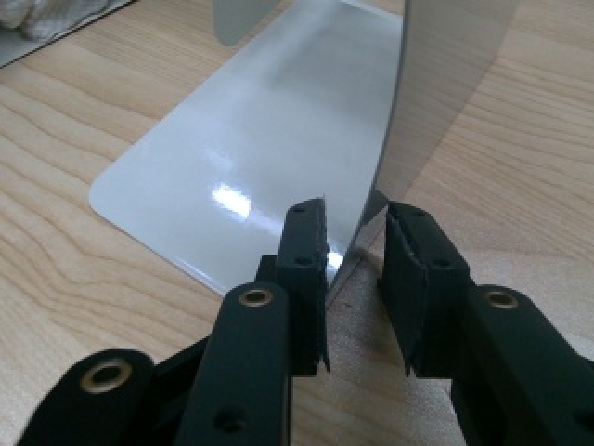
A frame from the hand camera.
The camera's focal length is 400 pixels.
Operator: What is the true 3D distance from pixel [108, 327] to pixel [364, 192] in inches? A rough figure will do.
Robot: 3
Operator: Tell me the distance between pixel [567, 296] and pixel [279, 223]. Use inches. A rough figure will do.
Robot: 3
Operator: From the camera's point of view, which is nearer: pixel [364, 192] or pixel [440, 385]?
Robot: pixel [440, 385]
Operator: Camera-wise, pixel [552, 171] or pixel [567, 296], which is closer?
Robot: pixel [567, 296]
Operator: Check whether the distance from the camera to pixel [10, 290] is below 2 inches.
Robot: No
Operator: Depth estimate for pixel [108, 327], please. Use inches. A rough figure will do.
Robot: 4
